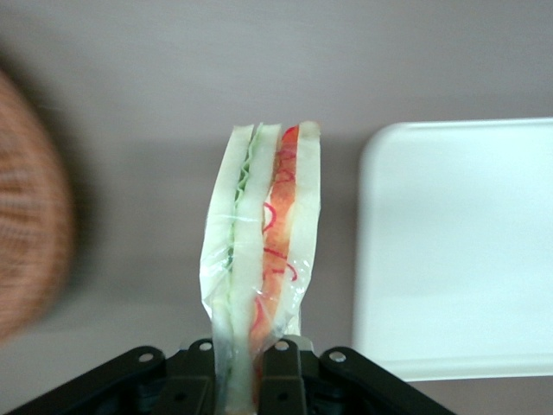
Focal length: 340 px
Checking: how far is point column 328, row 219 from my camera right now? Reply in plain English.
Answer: Point column 328, row 219 sits about 30.5 centimeters away.
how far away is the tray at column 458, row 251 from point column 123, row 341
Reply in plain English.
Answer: I get 34.4 centimeters.
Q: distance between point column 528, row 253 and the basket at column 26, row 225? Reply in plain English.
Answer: Around 44.9 centimeters.
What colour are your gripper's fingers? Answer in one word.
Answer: Black
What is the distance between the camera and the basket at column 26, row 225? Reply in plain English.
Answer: That's 27.7 centimeters.
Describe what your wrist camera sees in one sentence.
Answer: A black gripper is at a clear-wrapped sandwich with visible fillings above a grey surface, with a woven brown item on the left and a white tray on the right.
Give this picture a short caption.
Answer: Wrapped sandwich at a robot gripper
